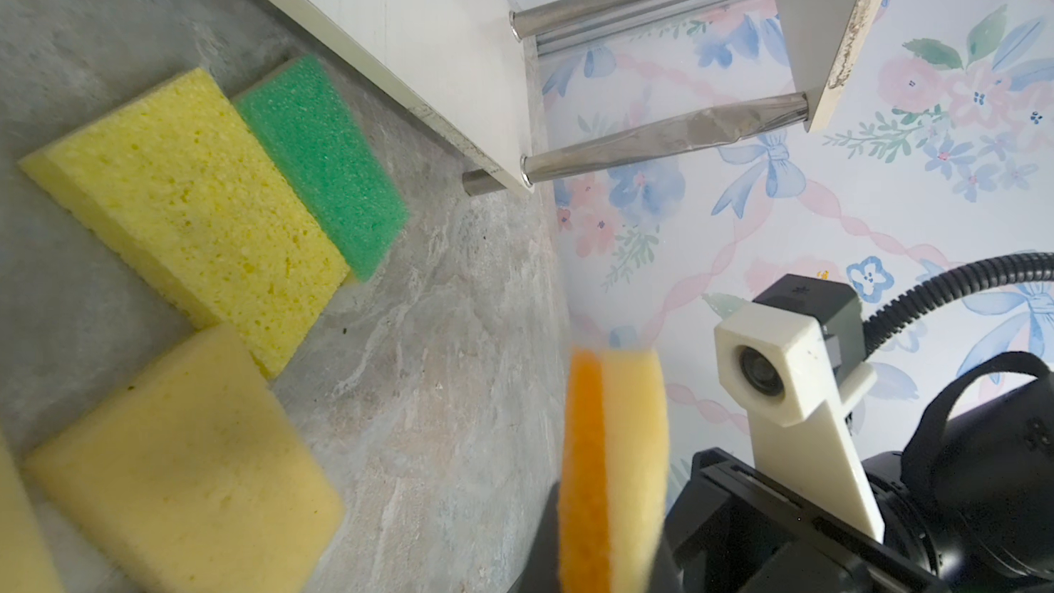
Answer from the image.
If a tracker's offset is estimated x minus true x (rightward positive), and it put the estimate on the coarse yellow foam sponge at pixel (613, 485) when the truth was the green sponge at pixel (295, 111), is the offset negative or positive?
positive
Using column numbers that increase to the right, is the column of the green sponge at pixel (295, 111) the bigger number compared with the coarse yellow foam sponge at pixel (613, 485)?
no
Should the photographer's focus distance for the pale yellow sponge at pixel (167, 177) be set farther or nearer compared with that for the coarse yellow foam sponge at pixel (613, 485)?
farther
